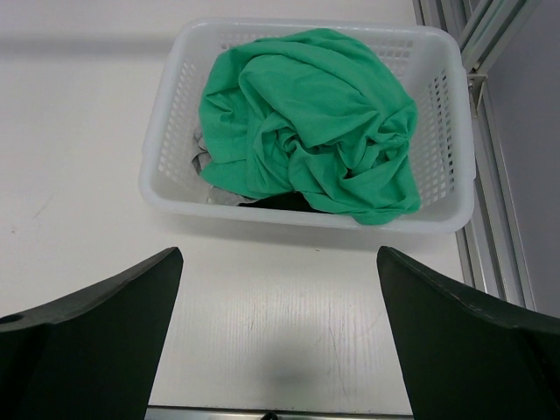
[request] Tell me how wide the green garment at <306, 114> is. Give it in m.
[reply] Looks like 0.237m.
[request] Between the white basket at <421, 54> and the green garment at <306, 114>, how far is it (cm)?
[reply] Somewhere around 21.8cm.
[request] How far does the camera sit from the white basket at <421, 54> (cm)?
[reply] It's roughly 43.1cm from the lens.
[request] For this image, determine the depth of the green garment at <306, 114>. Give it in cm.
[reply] That's 32.2cm.
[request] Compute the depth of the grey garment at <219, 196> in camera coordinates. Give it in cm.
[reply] 37.8cm from the camera.
